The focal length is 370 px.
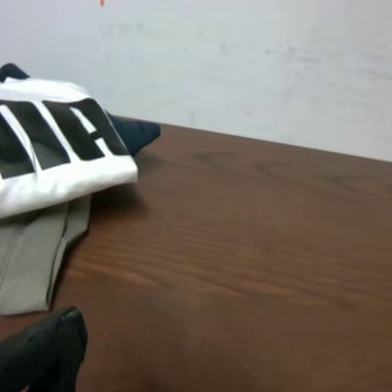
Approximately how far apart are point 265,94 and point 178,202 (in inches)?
10.03

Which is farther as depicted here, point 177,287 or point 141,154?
point 141,154

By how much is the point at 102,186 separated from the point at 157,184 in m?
0.140

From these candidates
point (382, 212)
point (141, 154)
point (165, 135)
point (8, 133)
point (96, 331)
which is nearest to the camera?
point (96, 331)

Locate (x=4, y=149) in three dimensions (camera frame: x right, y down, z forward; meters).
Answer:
(-0.141, -0.035, 0.298)

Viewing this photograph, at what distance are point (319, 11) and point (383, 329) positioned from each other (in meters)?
0.432

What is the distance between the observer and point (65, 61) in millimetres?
596

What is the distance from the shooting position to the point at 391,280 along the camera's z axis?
1.134ft

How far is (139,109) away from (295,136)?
258 millimetres

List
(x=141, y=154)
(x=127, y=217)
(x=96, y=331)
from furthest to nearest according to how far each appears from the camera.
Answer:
(x=141, y=154), (x=127, y=217), (x=96, y=331)

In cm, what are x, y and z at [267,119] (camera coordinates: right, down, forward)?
(11.9, -12.6, 58.9)

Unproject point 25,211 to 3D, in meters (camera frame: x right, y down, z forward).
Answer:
(-0.140, 0.013, 0.333)

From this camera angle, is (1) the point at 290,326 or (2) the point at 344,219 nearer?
(1) the point at 290,326

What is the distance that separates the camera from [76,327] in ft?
0.320

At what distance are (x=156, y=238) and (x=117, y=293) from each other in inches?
3.02

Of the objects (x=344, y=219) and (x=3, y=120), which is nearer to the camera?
(x=3, y=120)

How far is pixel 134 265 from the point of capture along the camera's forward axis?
1.117ft

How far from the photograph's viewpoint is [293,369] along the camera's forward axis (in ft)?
0.857

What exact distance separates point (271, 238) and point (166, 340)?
0.162 meters

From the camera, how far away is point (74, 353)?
97 millimetres

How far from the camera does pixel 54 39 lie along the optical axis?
0.582 m

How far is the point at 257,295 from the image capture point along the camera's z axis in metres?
0.320

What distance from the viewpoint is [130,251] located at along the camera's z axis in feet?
1.167
